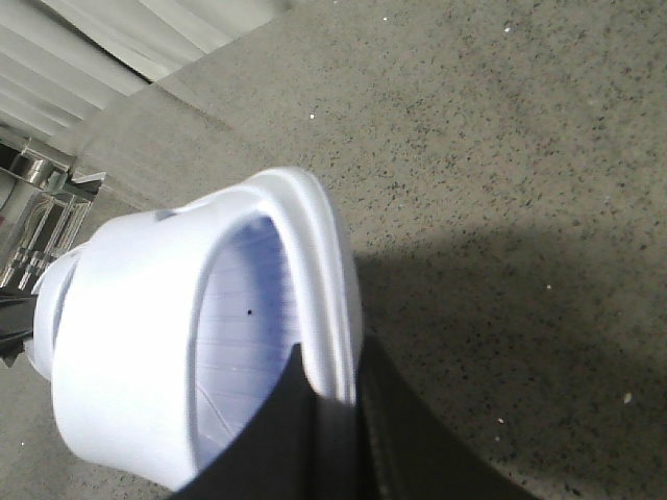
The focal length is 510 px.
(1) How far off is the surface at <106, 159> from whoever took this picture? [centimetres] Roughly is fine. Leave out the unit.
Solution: 93
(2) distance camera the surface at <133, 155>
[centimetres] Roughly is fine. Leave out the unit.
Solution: 81
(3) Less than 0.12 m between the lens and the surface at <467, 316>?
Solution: no
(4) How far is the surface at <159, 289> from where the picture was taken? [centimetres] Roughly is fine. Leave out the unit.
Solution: 12
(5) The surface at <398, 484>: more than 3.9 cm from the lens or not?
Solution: yes
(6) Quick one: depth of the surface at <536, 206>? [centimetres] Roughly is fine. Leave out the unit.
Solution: 26
